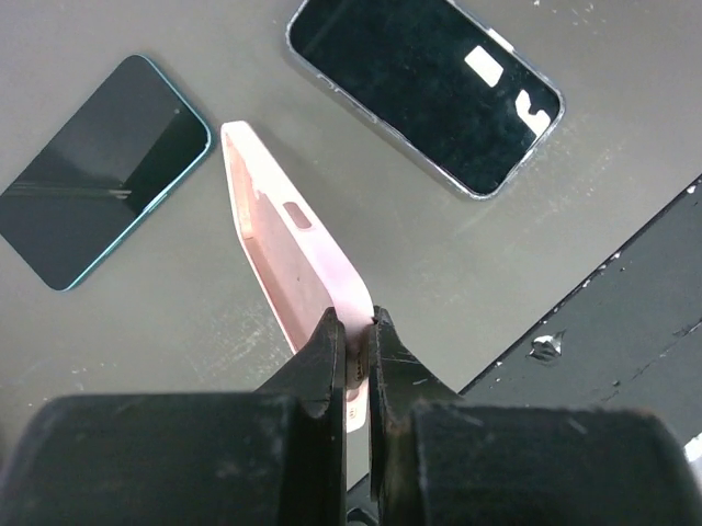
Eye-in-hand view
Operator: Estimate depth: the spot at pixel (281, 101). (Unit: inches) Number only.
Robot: 9.8
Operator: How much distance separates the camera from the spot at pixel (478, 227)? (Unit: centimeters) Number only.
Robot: 25.3
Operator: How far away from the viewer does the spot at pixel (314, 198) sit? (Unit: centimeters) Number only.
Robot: 25.6
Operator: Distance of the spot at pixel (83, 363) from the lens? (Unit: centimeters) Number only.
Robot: 28.3
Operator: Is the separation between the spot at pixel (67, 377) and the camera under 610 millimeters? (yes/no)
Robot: yes
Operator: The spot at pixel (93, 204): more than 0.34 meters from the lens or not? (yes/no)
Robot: no
